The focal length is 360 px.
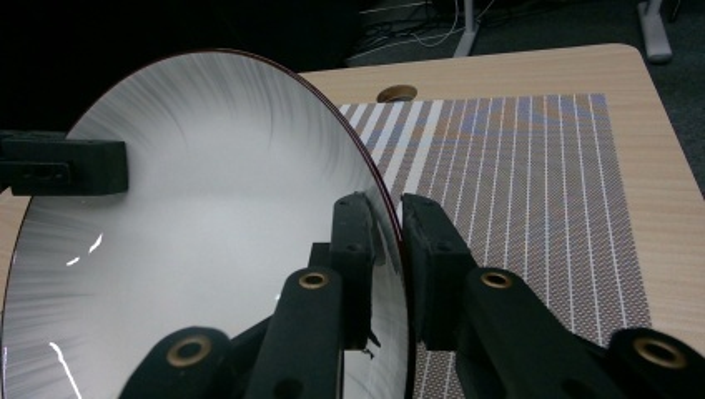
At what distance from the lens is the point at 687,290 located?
20.6 centimetres

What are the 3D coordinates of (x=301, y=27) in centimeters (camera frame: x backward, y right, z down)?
(-174.4, -24.2, -83.1)

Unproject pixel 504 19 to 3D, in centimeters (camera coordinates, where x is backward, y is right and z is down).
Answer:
(-187.6, 79.8, -94.1)

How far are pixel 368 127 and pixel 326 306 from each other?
1.176 ft

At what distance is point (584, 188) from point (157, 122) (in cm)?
28.7

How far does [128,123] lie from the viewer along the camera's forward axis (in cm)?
15.7

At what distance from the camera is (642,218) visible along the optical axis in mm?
244

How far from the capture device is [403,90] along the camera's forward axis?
443 millimetres

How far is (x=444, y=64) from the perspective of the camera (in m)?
0.465

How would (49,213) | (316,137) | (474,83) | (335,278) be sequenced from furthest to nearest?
1. (474,83)
2. (49,213)
3. (316,137)
4. (335,278)

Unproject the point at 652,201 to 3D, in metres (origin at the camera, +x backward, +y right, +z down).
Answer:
(-0.250, 0.210, 0.002)

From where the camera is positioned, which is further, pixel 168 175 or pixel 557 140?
pixel 557 140

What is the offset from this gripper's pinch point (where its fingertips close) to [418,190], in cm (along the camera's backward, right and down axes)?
(-20.3, 4.9, -1.4)

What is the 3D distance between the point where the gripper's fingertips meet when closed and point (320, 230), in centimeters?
2.7

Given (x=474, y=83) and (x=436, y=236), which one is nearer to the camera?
(x=436, y=236)

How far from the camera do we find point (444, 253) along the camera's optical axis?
7.2 cm

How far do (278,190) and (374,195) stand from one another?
2.28 inches

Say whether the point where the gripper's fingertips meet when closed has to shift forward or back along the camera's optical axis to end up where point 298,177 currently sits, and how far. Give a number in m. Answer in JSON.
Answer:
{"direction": "forward", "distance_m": 0.023}

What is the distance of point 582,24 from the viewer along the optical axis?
1655 millimetres

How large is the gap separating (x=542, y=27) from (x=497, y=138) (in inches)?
69.36

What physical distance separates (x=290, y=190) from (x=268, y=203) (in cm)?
1.4

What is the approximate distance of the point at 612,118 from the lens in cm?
31.7

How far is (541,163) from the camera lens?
0.302 meters

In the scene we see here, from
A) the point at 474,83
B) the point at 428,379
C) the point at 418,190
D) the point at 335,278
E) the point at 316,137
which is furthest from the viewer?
the point at 474,83

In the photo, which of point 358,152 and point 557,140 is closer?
point 358,152

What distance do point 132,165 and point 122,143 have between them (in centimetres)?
1.1

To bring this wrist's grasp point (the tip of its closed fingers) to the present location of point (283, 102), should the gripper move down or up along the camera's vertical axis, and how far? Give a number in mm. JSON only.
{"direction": "up", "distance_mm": 40}
